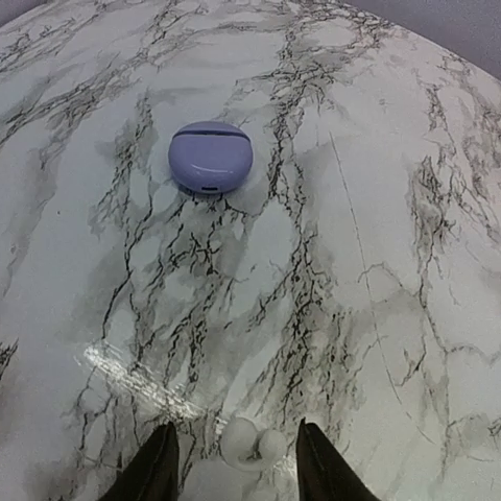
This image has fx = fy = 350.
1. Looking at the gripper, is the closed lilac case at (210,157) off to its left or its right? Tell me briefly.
That's left.
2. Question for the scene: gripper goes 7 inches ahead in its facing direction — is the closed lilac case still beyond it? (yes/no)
No.
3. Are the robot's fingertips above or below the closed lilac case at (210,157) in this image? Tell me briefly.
The robot's fingertips appear below the closed lilac case at (210,157) in the image.
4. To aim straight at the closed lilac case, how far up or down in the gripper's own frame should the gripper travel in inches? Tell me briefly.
Jog 2.3 inches up.
